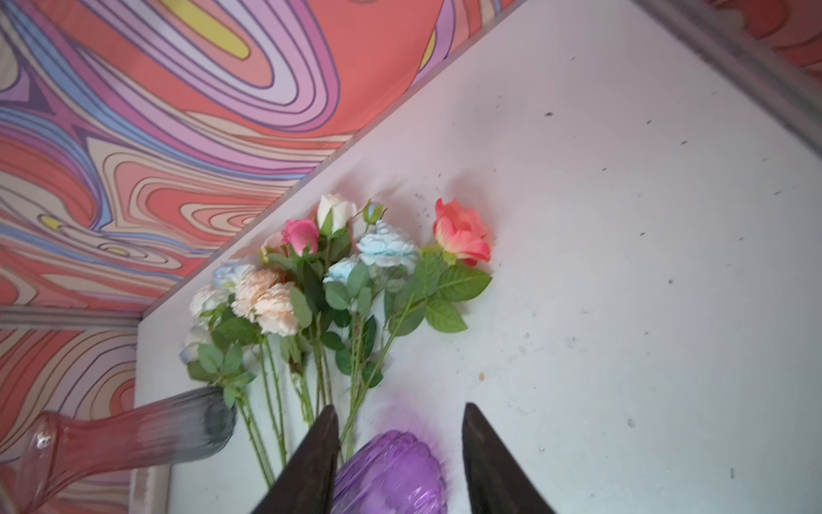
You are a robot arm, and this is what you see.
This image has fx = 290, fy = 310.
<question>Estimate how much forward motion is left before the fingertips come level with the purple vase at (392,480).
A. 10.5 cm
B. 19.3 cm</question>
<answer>A</answer>
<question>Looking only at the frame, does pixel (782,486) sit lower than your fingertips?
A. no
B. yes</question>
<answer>B</answer>
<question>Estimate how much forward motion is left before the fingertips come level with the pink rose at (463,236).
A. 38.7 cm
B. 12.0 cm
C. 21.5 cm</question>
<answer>C</answer>
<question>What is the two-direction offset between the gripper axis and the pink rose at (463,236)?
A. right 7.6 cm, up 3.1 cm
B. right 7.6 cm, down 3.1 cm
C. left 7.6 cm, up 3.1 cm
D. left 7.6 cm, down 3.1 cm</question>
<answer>B</answer>
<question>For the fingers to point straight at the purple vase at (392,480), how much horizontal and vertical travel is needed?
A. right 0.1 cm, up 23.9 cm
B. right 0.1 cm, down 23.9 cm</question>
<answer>B</answer>
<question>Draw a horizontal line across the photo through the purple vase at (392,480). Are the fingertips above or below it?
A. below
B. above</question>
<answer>B</answer>
